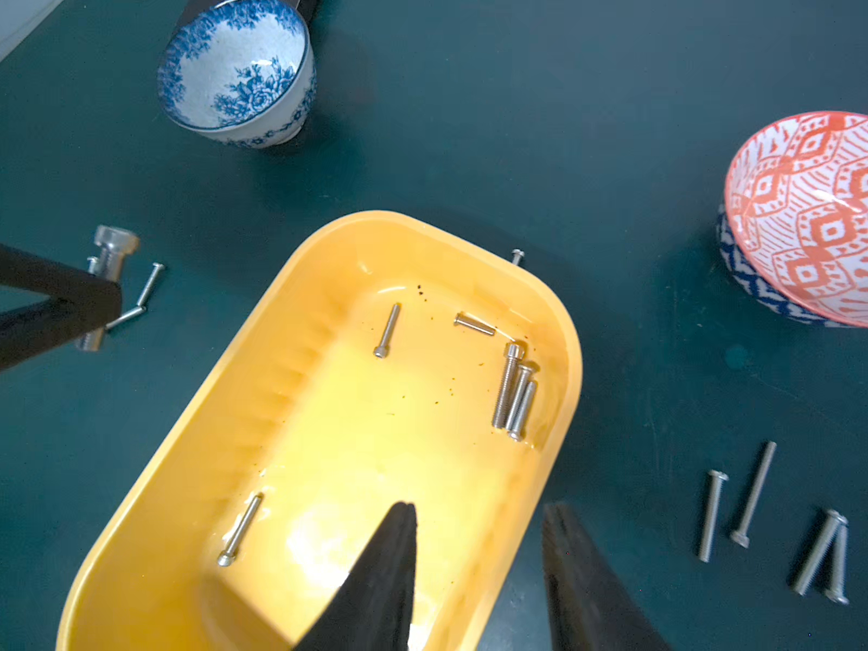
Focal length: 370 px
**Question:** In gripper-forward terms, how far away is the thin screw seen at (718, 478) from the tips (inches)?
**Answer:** Roughly 3.3 inches

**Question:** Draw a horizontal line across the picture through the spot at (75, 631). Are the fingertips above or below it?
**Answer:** Above

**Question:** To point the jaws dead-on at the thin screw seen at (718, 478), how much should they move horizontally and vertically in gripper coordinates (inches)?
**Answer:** Right: 5.4 inches and down: 3.0 inches

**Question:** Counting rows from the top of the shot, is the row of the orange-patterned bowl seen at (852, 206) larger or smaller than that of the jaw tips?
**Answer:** Smaller

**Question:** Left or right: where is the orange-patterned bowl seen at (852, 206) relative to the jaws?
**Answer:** Right

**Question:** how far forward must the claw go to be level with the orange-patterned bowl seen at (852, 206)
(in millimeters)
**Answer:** Roughly 165 millimeters

